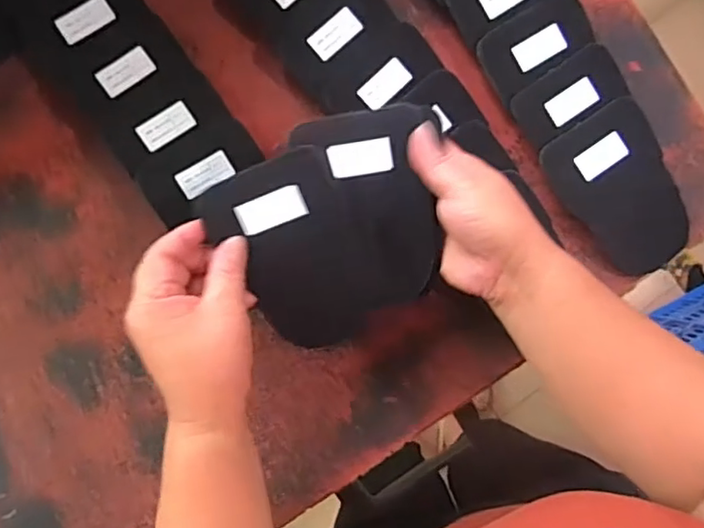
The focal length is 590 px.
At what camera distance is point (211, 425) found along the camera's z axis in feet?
1.21

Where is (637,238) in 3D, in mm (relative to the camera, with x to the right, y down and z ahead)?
(231, -21, 465)

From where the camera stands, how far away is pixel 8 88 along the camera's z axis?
48.2cm

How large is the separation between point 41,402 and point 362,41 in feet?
1.24

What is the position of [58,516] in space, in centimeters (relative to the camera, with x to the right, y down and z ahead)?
(-22.9, 19.8, 48.3)

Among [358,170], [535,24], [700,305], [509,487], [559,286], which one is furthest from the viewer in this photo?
[700,305]

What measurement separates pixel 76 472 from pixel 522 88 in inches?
18.16

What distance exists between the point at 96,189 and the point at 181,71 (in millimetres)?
114

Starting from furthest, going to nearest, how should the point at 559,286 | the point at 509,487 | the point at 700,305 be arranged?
1. the point at 700,305
2. the point at 509,487
3. the point at 559,286

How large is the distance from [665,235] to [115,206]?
1.433ft

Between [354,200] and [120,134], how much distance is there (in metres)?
0.20

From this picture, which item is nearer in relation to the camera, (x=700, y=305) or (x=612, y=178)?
(x=612, y=178)

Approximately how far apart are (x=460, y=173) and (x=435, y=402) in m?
0.20

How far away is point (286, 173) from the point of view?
398 millimetres

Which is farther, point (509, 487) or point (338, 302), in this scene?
point (509, 487)

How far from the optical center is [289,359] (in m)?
0.48

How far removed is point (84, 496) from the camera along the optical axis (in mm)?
482

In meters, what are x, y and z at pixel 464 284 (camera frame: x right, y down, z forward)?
(0.074, 0.013, 0.386)

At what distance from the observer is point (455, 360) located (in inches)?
18.79

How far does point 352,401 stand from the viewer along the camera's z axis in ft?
1.57

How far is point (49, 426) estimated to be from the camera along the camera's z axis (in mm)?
484

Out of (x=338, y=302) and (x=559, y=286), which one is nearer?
(x=559, y=286)

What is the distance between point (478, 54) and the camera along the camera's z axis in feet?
1.50
